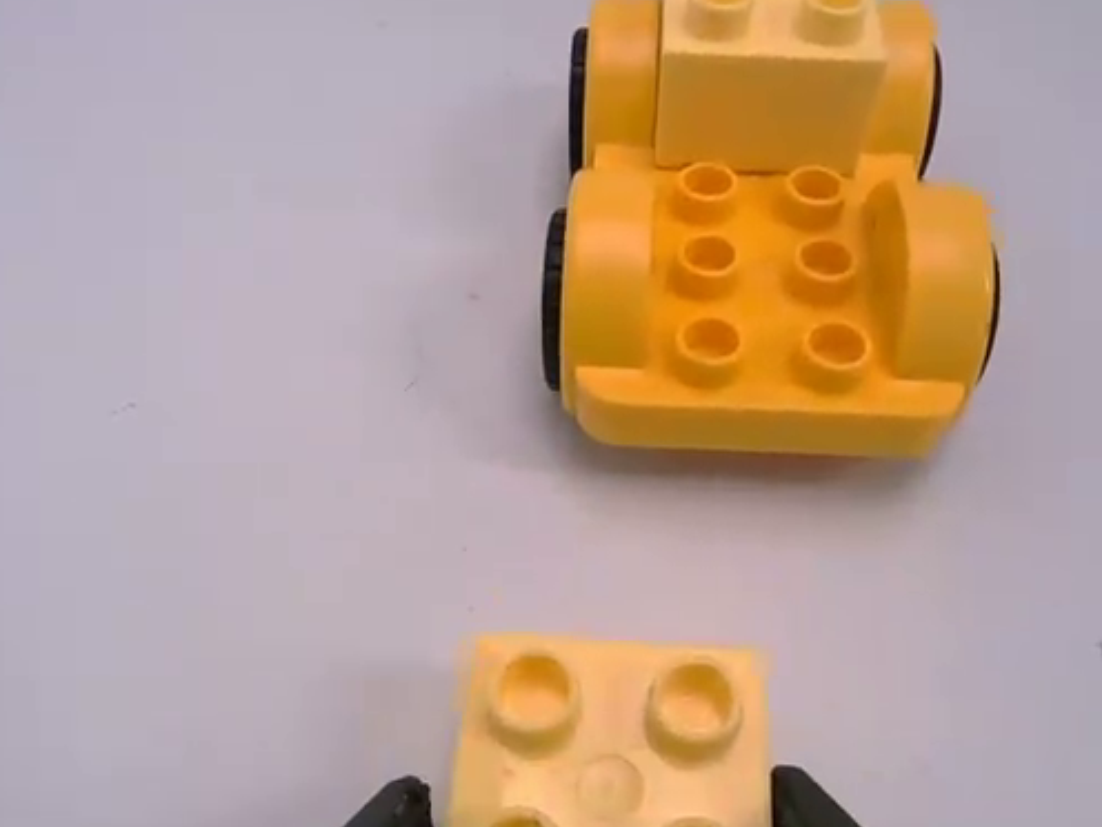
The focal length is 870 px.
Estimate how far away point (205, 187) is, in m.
0.166
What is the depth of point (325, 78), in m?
0.185
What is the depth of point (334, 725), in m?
0.110
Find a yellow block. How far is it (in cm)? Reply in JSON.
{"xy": [612, 788], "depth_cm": 8.5}
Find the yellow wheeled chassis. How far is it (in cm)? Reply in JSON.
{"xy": [763, 421], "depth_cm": 11.3}
